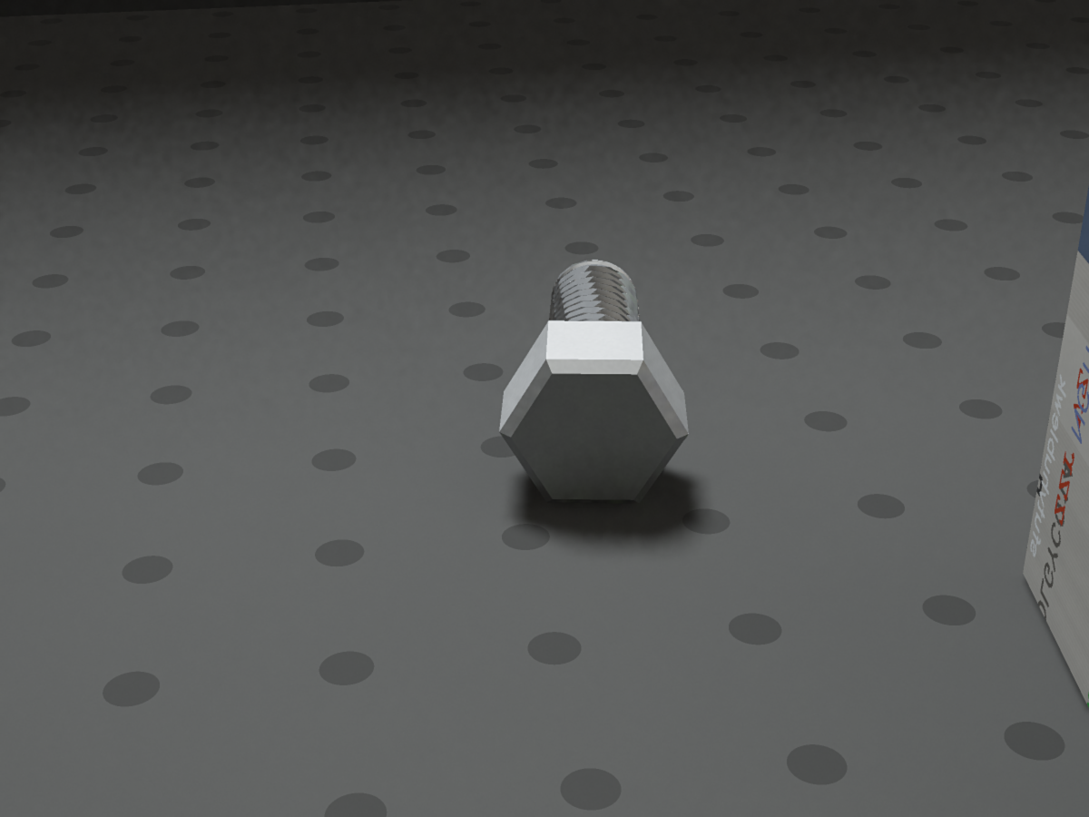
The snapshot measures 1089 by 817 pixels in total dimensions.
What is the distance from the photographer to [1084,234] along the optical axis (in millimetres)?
195

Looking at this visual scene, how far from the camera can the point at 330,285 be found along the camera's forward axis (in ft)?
1.035

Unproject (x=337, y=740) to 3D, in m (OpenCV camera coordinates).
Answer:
(-0.026, 0.041, 0.191)

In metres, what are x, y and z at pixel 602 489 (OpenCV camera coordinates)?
(0.009, 0.013, 0.237)

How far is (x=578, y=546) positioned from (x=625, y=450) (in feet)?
0.054

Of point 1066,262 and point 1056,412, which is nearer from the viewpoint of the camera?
point 1056,412

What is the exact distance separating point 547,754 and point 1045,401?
0.126 metres

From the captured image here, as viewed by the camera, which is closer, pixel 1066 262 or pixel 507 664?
pixel 507 664

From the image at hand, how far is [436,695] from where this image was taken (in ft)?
0.652

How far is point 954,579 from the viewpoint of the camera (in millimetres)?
221

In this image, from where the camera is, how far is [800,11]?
515mm

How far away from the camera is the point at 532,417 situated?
0.759 ft

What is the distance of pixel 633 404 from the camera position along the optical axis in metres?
0.230

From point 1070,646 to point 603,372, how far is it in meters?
0.075

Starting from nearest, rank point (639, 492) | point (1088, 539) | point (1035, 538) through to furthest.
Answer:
point (1088, 539)
point (1035, 538)
point (639, 492)

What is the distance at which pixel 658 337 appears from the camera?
0.293 meters

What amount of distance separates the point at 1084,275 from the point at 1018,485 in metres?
0.057
